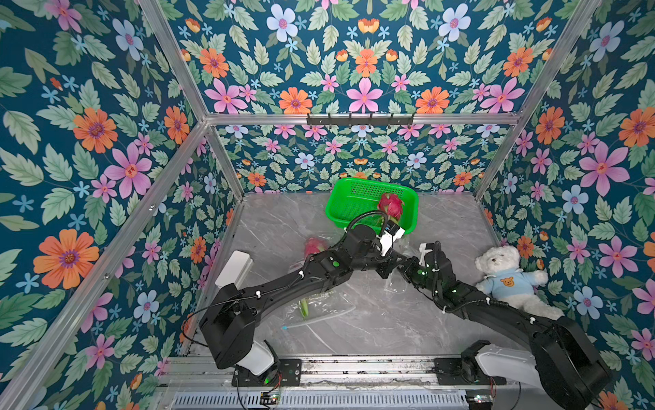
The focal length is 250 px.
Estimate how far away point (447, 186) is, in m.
1.22
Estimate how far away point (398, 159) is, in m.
1.11
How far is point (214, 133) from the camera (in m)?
0.99
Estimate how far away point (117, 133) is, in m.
0.62
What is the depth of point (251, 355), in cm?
54.0
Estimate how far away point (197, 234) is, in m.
0.94
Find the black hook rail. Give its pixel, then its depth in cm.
(370, 121), 93.2 cm
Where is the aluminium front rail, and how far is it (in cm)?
(188, 383), 74.2 cm
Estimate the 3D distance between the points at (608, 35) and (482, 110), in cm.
34.1
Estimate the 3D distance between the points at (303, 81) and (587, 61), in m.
0.84
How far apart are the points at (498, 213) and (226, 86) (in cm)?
120.4
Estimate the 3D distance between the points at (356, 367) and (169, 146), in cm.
90.5
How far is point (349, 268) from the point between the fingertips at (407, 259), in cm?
21.1
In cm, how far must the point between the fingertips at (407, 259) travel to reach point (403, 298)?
24.2
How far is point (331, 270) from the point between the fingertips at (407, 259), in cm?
26.7
